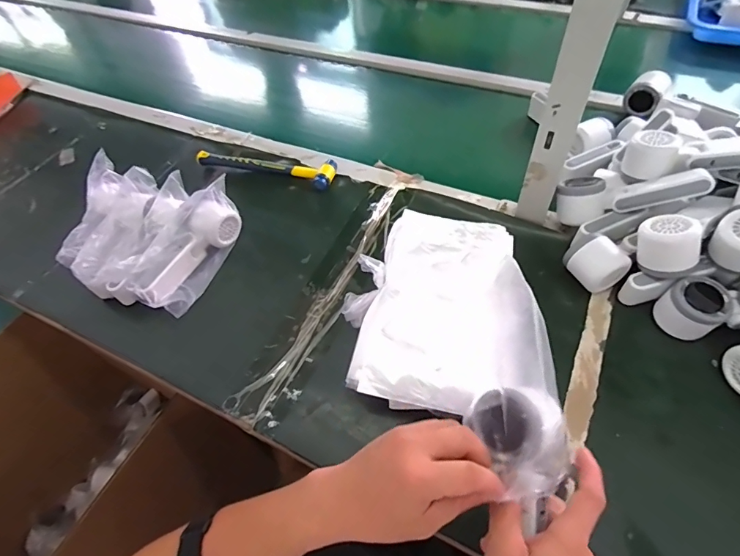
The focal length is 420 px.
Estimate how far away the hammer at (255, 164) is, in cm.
71.9
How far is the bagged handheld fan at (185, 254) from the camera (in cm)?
58.2
